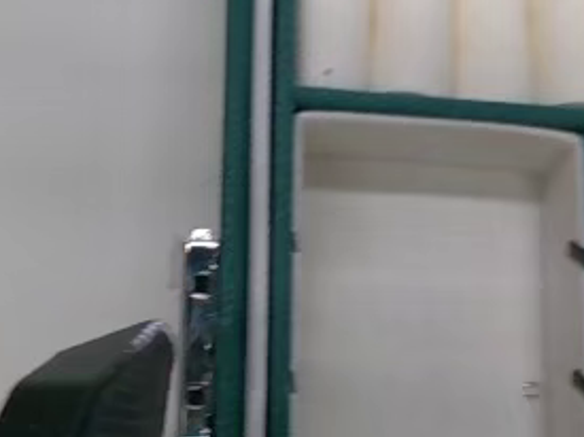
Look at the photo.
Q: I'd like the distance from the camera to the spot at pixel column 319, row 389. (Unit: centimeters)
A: 14.1 centimeters
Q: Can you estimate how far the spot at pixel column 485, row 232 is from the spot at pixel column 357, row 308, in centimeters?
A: 2.7 centimeters
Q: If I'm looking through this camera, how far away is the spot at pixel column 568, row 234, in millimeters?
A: 143 millimeters
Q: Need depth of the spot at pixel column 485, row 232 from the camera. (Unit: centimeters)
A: 14.9 centimeters
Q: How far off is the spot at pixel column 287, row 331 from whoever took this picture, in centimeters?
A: 13.2 centimeters
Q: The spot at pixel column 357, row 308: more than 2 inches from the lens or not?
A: yes
